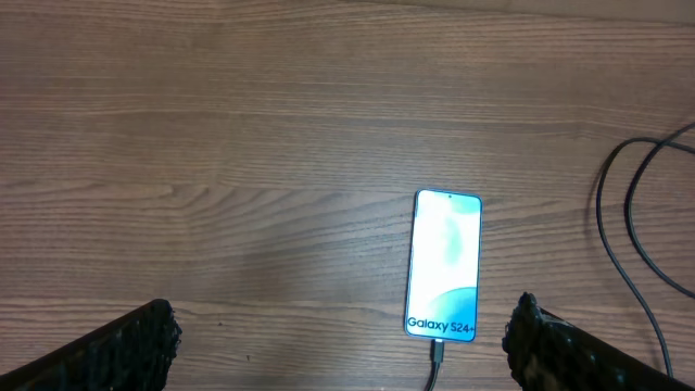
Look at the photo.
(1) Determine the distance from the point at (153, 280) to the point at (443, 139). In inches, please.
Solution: 14.1 inches
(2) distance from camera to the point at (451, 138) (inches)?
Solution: 16.7 inches
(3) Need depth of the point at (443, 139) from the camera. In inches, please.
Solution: 16.7 inches
